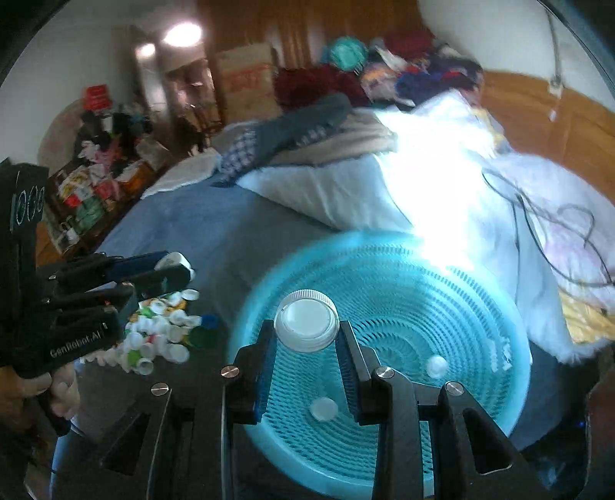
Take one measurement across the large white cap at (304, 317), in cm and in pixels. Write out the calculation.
True span: about 3.2 cm
Edge pixels: (297, 291), (315, 352)
Span in pixels = sqrt((315 - 297)^2 + (352 - 291)^2) = 64 px
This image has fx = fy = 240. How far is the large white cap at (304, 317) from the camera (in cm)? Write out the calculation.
Distance = focal length * true span / span in pixels = 240 * 3.2 / 64 = 12.0 cm
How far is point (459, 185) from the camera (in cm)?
46.4
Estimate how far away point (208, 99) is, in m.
2.65
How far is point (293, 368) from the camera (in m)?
0.32
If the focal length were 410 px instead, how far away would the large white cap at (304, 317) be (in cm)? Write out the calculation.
Distance = focal length * true span / span in pixels = 410 * 3.2 / 64 = 20.5 cm
